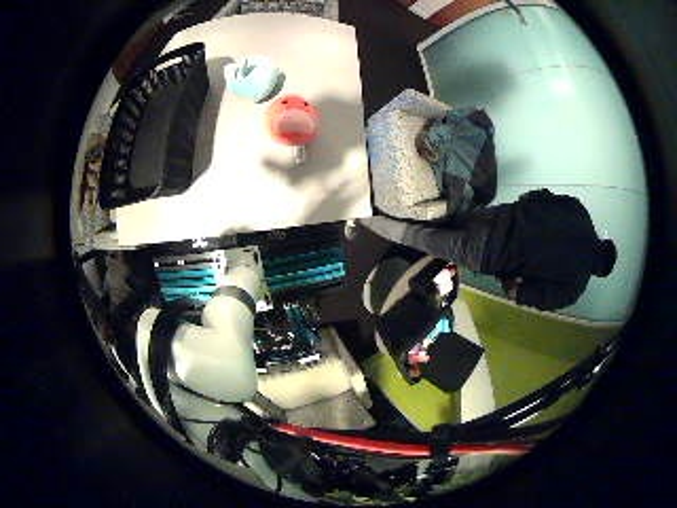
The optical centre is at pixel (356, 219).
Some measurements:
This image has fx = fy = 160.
Measured from the camera, the closer of the grey chair at (407, 149) and the pink toy at (295, 121) is the pink toy.
Along the camera's viewing axis, pixel (282, 284) is 0.404 metres out.
From where the picture was taken, pixel (464, 178) is about 1.013 metres away.
Measured from the camera, pixel (417, 77) is 1.689 metres away.
